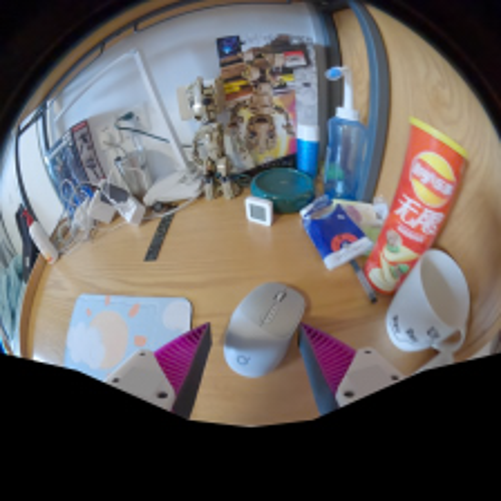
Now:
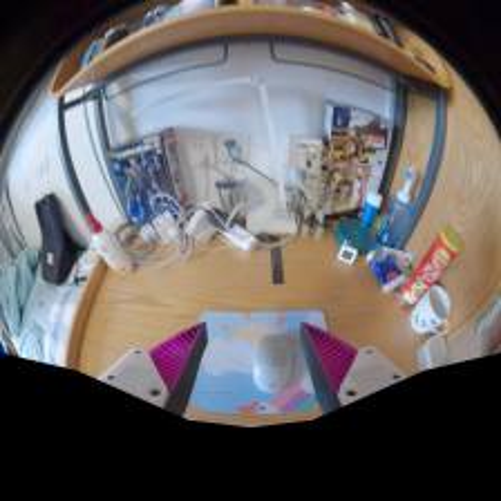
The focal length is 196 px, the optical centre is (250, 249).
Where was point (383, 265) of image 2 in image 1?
[326, 222]
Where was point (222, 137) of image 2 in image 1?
[122, 113]
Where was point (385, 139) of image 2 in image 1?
[306, 55]
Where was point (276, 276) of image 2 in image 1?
[151, 251]
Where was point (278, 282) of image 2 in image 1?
[150, 259]
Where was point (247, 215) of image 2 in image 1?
[150, 186]
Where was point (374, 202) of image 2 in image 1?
[309, 135]
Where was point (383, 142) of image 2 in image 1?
[303, 58]
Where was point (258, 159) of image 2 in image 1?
[157, 124]
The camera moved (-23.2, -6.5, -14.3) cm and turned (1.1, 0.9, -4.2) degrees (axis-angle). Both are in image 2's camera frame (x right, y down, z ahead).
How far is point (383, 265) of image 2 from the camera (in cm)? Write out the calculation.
In image 1: (326, 222)
Lens distortion: too large to triangulate
Estimated depth ≈ 42.1 cm
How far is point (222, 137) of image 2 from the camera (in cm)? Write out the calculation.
In image 1: (122, 113)
Lens distortion: too large to triangulate
Estimated depth ≈ 46.1 cm
